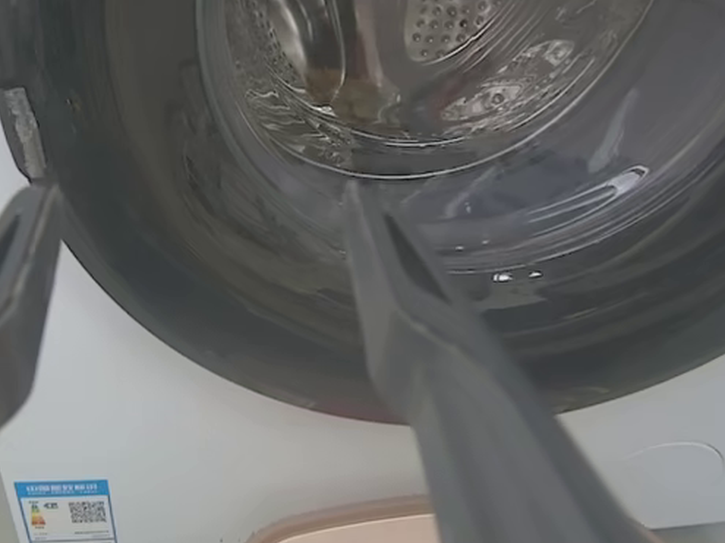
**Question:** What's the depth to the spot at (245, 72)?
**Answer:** About 387 mm

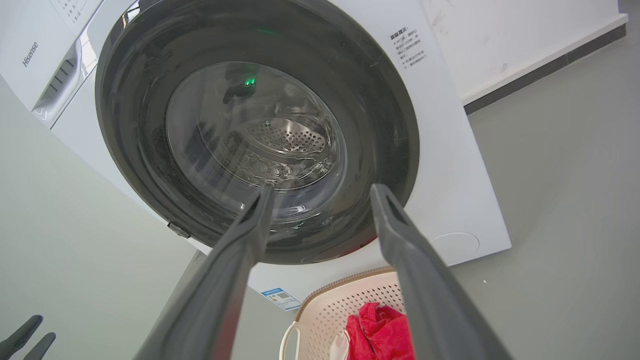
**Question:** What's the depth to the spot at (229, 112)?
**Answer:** About 420 mm

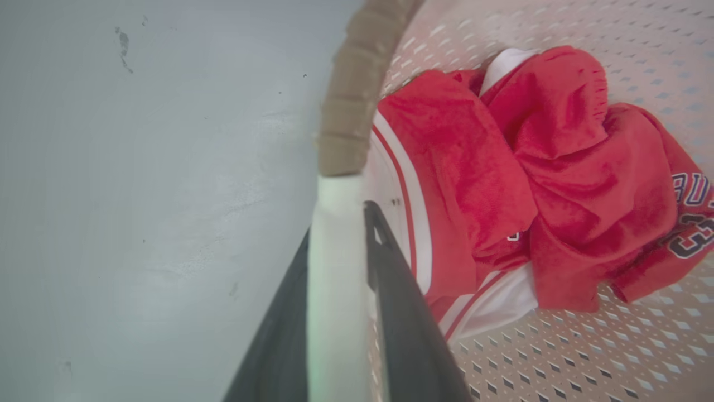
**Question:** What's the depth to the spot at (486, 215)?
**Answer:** About 185 mm

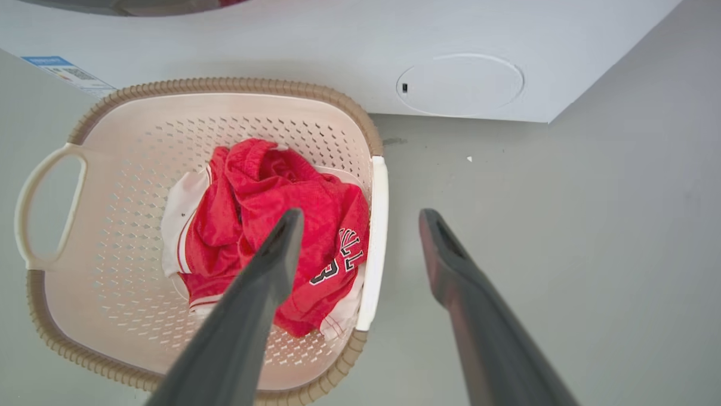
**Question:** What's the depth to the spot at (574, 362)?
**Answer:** About 307 mm

